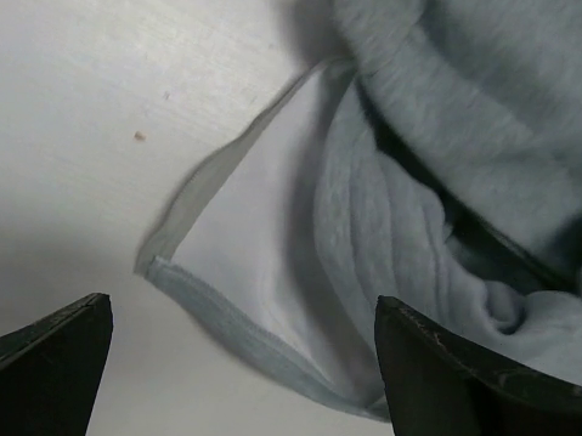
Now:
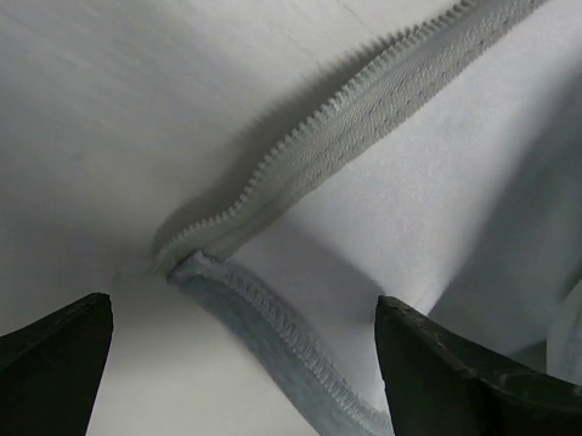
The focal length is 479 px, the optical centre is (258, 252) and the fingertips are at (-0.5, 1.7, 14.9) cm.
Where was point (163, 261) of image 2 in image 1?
[141, 265]
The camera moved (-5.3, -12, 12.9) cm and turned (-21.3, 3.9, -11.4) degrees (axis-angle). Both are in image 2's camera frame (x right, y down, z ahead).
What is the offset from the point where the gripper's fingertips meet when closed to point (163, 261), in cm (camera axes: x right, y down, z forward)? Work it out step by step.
Same point in image 1: (141, 265)
Lens distortion: small
With the camera's turn undone = (141, 265) rotated by (21.3, -3.9, 11.4) degrees = (114, 49)
Shift in y = 49 − 261 = -212 px
Pixels from centre = 49 − 252 = -203 px
Depth = (focal length × move down − pixels from centre × move ahead) / shift = (479 × (-12) − (-203) × 12.9) / (-212) = (-5748 − (-2618.7)) / (-212) = -3129.3 / (-212) = 14.8 cm
Right of the camera = (x − centre x) × depth / focal length = (163 − 258) × 14.8 / 479 = -2.9 cm
Down from the camera = (y − centre y) × depth / focal length = (261 − 252) × 14.8 / 479 = 0.3 cm
From the fingertips = (right, down, depth) − fingertips = (-2.9, 0.3, 14.8) − (-0.5, 1.7, 14.9) = (-2.4, -1.4, -0.1) cm
If I closed now, would that point be between the fingertips? maybe
